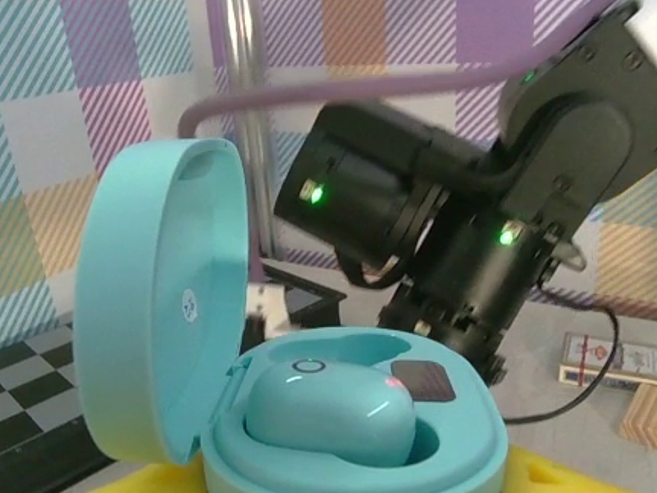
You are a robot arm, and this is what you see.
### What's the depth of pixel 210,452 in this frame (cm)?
Approximately 6.9 cm

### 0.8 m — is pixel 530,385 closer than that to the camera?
Yes

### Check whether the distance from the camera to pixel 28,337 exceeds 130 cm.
No

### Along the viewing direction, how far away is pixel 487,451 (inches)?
Approximately 2.6 in

